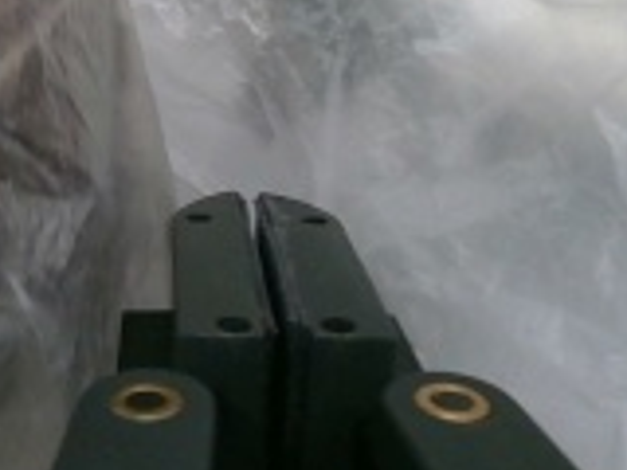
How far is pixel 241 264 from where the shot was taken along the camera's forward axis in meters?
0.094

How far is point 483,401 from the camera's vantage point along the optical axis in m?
0.077

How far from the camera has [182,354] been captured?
79 mm

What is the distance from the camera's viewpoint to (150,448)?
0.215ft

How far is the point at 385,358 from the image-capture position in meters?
0.081

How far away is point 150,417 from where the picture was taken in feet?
0.230

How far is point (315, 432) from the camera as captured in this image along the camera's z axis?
3.17 inches

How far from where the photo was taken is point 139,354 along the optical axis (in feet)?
0.282
